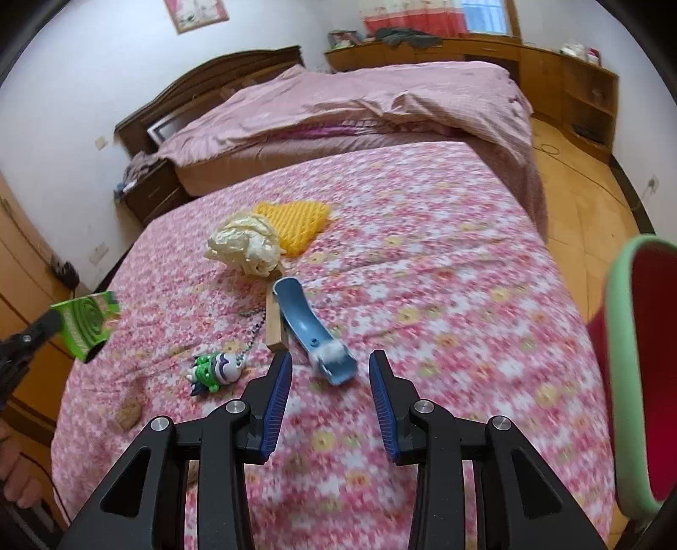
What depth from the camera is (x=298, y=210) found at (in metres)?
0.228

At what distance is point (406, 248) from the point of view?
183 millimetres

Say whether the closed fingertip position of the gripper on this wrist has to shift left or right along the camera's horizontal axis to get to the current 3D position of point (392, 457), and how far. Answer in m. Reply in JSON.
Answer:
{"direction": "right", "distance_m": 0.017}

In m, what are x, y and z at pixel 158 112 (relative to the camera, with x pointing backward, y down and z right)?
(-1.287, -1.331, -1.307)

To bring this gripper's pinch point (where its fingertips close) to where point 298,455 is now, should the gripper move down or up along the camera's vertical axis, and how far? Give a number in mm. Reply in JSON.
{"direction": "down", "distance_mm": 50}

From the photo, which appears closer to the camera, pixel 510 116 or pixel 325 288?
pixel 325 288

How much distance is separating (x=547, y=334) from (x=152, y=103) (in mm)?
2307

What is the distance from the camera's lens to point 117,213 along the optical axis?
4.519ft

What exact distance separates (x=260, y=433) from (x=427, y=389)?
3.44 inches

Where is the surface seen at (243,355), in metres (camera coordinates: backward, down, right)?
(-0.163, 0.043, -0.059)

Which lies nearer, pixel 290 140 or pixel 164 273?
pixel 164 273

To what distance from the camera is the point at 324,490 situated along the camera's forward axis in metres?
0.101

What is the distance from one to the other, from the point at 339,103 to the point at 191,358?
0.817 meters

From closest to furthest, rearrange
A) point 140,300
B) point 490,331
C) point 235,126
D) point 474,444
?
point 474,444 → point 490,331 → point 140,300 → point 235,126

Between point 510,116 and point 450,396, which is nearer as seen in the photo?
point 450,396

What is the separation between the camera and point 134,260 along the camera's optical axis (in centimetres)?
33.2

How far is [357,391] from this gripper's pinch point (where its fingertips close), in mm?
21

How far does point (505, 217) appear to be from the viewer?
0.570 ft

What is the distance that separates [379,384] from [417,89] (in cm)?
73.7

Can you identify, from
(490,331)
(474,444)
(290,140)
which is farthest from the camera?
(290,140)

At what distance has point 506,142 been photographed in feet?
1.371

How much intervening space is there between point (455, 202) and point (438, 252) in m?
0.066

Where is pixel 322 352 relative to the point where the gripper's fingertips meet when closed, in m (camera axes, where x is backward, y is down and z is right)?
(-0.005, -0.004, -0.007)

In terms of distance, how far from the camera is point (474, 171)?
0.227 m

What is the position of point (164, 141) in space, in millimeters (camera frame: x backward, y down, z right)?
(-1367, -1063, -1211)

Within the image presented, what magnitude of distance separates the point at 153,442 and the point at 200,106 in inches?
91.42

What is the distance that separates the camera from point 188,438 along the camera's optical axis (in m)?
0.062
